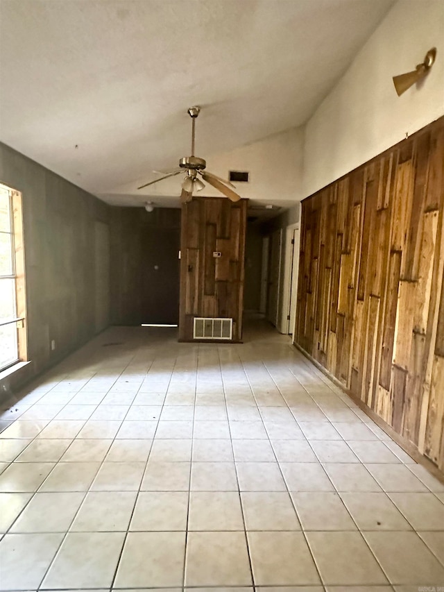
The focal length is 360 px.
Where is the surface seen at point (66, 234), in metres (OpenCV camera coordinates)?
(-2.04, -0.80, 4.69)

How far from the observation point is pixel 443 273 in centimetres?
227

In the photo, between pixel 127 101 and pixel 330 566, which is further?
pixel 127 101

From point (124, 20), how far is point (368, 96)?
2388 millimetres

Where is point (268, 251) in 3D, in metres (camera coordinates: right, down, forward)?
(1.10, -1.04, 8.38)

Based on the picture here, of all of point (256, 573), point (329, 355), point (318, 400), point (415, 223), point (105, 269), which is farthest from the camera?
point (105, 269)

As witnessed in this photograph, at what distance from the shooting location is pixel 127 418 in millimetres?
3049

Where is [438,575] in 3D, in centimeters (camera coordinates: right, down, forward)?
(97, 125, 160)

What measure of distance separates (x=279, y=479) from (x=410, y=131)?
104 inches

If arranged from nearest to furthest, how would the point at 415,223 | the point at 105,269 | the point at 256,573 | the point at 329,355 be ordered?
1. the point at 256,573
2. the point at 415,223
3. the point at 329,355
4. the point at 105,269

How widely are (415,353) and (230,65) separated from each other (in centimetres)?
268

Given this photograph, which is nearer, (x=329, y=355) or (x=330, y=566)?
(x=330, y=566)

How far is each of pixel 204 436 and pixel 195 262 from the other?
335 cm

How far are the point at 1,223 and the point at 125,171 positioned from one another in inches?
76.1

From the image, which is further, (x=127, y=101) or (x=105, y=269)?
(x=105, y=269)

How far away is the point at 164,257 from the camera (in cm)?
726

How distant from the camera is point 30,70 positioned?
2.27 meters

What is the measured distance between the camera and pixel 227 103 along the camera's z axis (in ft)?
12.1

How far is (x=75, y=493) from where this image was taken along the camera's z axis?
2.08m

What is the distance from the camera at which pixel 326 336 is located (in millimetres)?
4387

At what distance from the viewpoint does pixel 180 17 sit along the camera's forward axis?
218cm

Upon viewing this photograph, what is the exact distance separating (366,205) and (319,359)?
2041 millimetres

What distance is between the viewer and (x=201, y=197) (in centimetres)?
554
